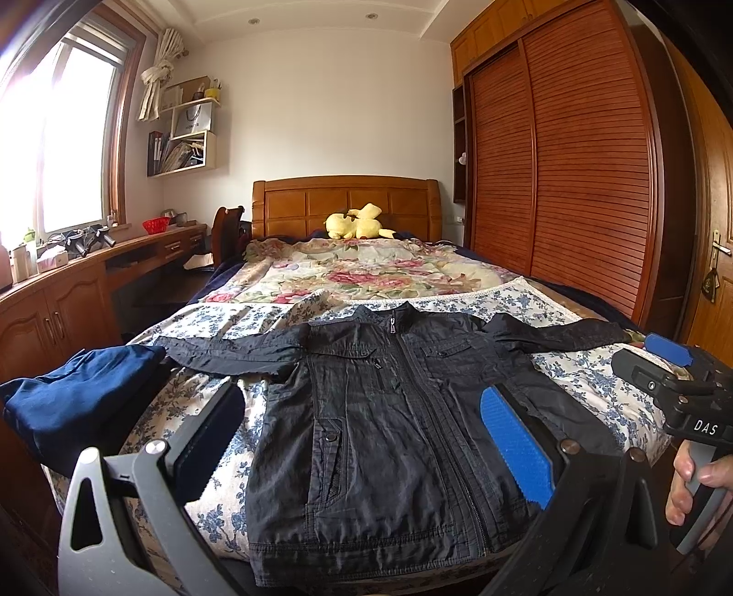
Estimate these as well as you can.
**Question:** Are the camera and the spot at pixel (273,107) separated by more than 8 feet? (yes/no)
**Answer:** no

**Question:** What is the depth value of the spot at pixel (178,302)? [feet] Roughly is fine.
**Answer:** Along the camera's viewing axis, the spot at pixel (178,302) is 4 feet out.

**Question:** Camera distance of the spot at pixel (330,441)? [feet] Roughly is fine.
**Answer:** The spot at pixel (330,441) sits 1 foot from the camera.

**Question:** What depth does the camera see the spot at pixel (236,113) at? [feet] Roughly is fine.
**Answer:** Looking through the camera, the spot at pixel (236,113) is about 6 feet away.

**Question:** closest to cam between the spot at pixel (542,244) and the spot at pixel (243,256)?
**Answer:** Between the spot at pixel (542,244) and the spot at pixel (243,256), the one that comes first in depth is the spot at pixel (542,244).

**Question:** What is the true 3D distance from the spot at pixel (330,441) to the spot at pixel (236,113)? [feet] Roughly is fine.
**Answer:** Straight-line distance, the spot at pixel (330,441) to the spot at pixel (236,113): 8 feet.

